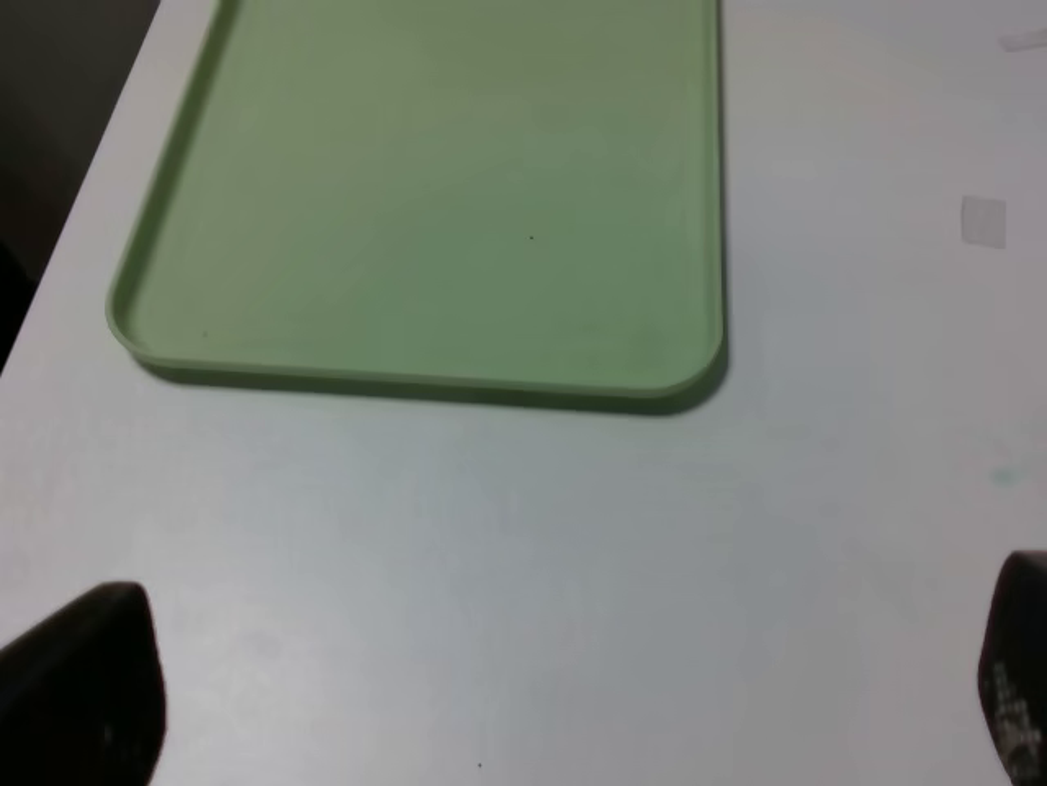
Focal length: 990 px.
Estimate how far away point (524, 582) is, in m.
0.379
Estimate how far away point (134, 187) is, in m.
0.492
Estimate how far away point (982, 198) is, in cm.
47.8
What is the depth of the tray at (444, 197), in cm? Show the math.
Physical size ~ 27.3 cm
Edges: (144, 206), (722, 206)
Size in pixels = 722 - 144 = 578 px
Distance from the camera = focal length * physical size / size in pixels = 990 * 27.3 / 578 = 46.8 cm
